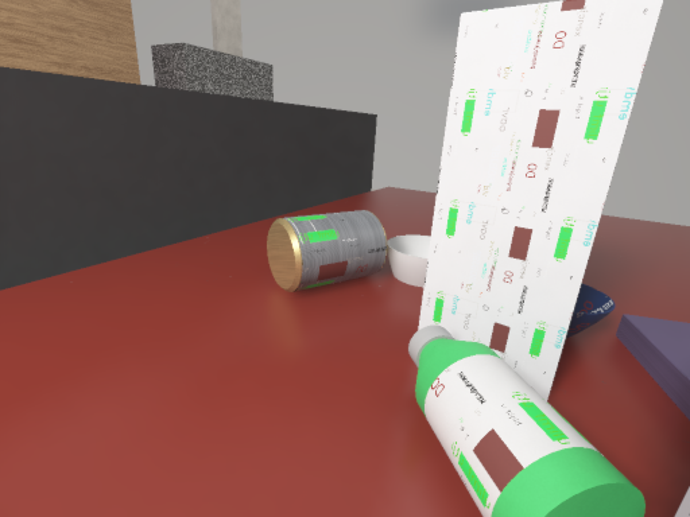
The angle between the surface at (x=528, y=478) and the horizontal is 43 degrees.
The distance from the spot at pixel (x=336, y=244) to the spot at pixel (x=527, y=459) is 25.0 centimetres.
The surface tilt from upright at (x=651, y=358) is 0 degrees.
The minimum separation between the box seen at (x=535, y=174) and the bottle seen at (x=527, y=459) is 1.4 centimetres.
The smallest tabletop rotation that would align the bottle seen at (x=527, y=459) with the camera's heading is 14 degrees.
